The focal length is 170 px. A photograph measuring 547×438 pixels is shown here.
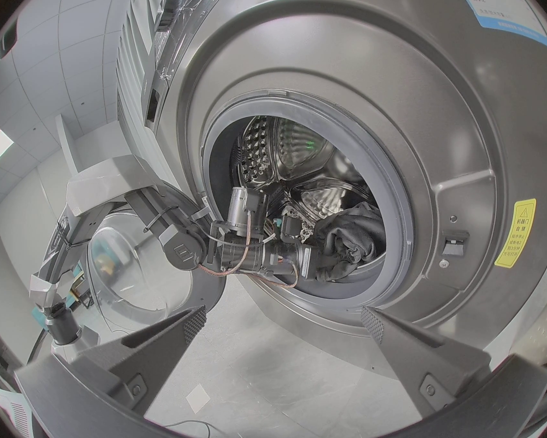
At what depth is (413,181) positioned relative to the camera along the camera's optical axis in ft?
0.293

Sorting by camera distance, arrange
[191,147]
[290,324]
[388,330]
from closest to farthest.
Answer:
[388,330] → [191,147] → [290,324]

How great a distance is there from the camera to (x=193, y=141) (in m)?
0.248

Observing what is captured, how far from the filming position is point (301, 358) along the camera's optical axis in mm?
423

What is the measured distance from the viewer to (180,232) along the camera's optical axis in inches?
7.83

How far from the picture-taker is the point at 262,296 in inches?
17.47

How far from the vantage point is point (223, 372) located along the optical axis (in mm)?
451

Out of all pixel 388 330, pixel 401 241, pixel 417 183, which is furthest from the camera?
pixel 401 241

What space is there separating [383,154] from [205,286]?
0.432 meters

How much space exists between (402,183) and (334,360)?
534 mm

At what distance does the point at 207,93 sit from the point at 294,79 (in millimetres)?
124

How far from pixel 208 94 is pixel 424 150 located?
22.3 cm

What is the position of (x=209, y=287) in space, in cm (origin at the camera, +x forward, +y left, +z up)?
(38.6, 16.1, -17.0)

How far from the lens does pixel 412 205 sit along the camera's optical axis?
0.097m

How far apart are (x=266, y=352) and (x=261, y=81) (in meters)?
0.685

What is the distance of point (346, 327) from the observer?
0.795ft

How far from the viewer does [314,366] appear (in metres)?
0.385

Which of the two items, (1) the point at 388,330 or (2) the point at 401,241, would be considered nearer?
(1) the point at 388,330

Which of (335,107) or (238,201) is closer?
(335,107)

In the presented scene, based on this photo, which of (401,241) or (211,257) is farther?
(211,257)

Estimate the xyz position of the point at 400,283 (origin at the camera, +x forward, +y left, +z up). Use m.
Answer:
(0.132, -0.125, -0.064)

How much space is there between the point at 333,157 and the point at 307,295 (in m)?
0.334

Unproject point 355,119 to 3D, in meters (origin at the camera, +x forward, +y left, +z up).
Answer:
(0.096, -0.055, 0.068)
